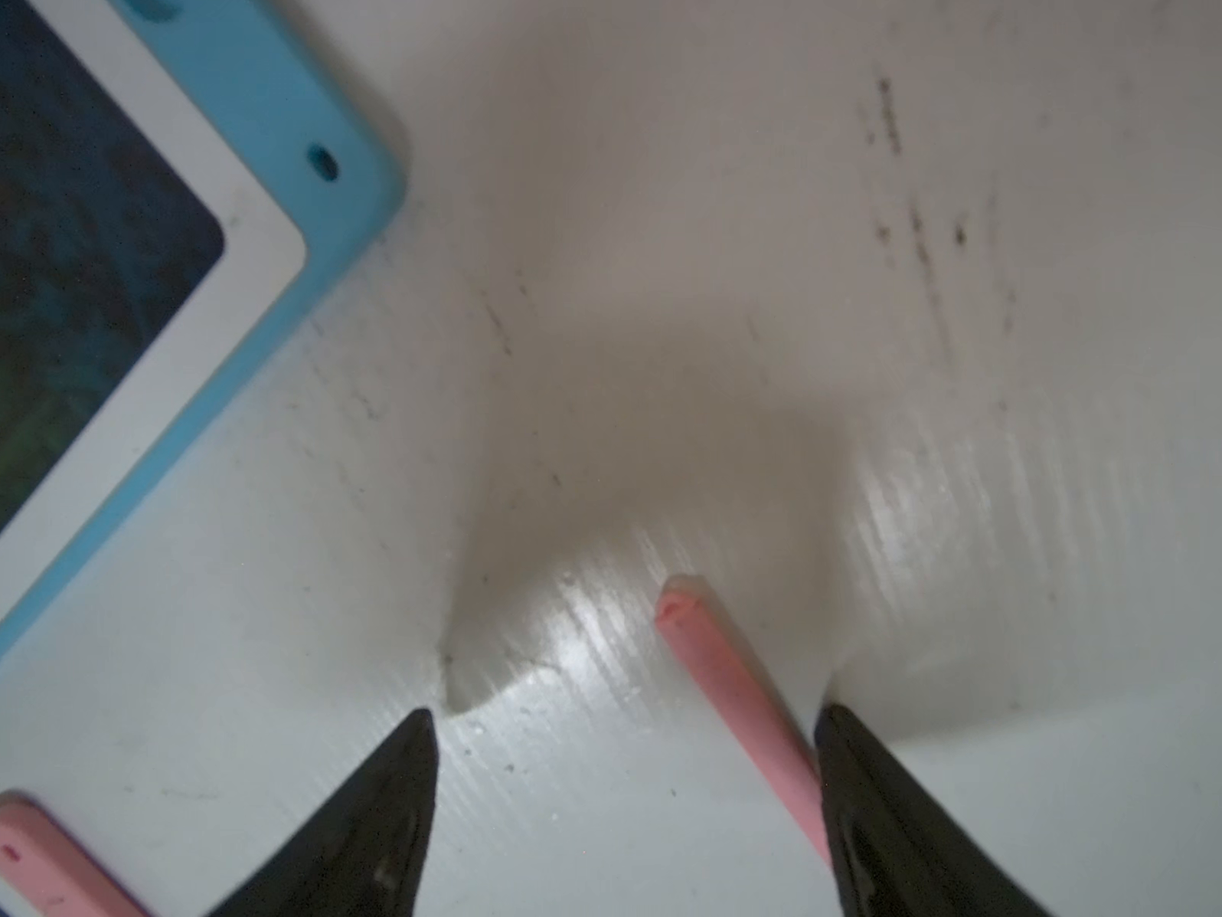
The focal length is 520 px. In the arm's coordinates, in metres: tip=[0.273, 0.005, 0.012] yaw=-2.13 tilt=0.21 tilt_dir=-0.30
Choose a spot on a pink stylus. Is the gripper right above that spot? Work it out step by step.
Pink stylus: at (736, 681)
Spot straight below the gripper: (620, 731)
Gap right in the image: about 0.021 m
Gap up in the image: about 0.012 m
Image right, in the arm's axes = (cos(yaw), sin(yaw)) = (cos(-2.13), sin(-2.13)) = (-0.531, -0.848)
Image up, in the arm's axes = (-sin(yaw), cos(yaw)) = (0.848, -0.531)
Move = gap right * image right + gap up * image up = 0.021 * (-0.531, -0.848) + 0.012 * (0.848, -0.531) = (-0.001, -0.024) m
New position = tip + move = (0.273, 0.005) + (-0.001, -0.024) = (0.272, -0.019) m
Length of the move = sqrt((-0.001)^2 + (-0.024)^2) = 0.024 m
Lined up (within 0.02 m)? 0.024 >= 0.02, so no
